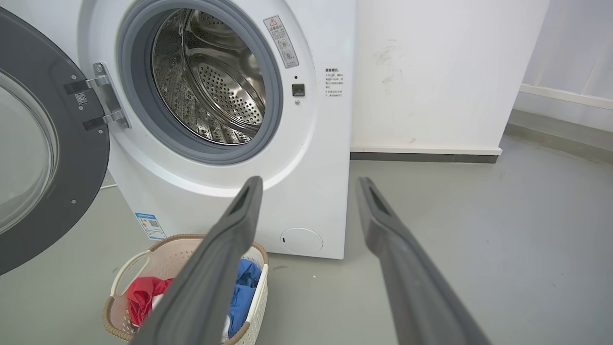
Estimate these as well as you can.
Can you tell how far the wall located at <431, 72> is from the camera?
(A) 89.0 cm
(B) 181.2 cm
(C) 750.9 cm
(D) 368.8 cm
A
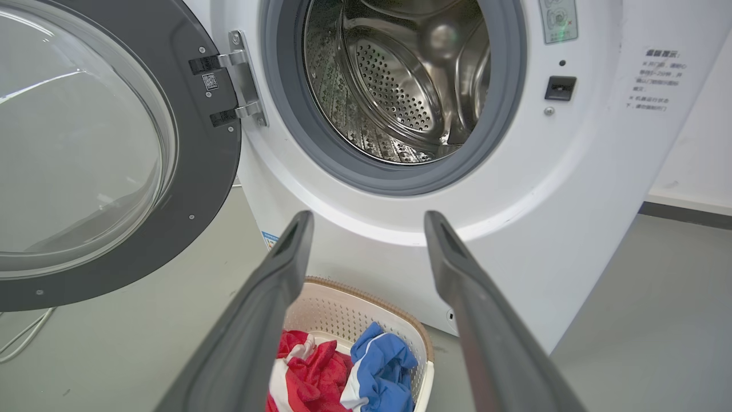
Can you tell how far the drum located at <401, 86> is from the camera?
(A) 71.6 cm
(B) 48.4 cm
A
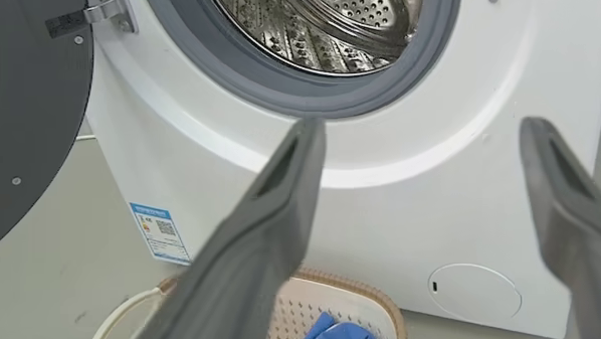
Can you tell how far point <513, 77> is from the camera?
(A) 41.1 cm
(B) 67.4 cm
A
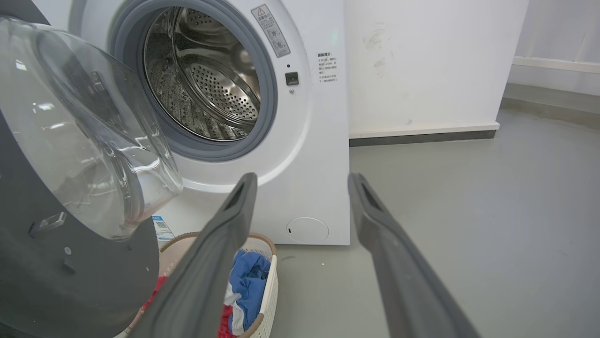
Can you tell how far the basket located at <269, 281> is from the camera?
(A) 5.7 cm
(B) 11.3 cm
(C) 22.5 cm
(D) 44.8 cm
D
